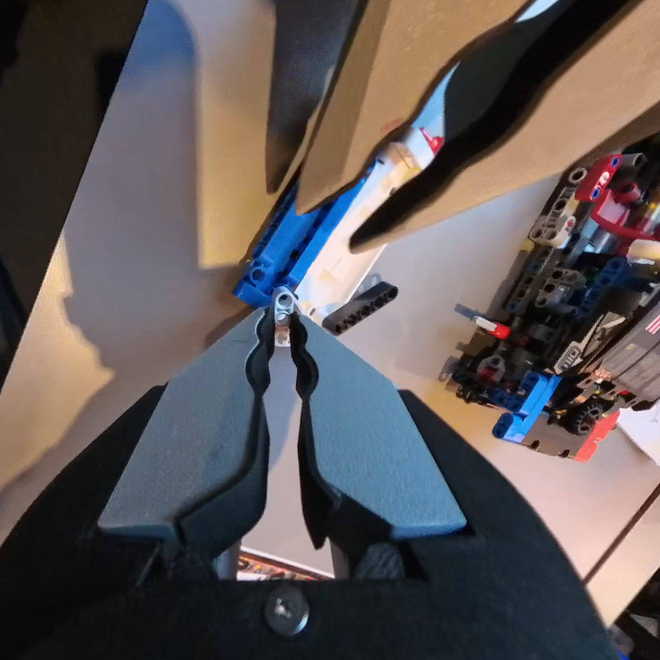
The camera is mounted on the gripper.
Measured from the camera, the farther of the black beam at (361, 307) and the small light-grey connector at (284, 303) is the black beam.
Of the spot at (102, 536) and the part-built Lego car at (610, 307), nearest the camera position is the spot at (102, 536).
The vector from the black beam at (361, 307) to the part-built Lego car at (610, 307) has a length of 11.1 cm.
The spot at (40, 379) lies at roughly 13.6 cm from the camera.
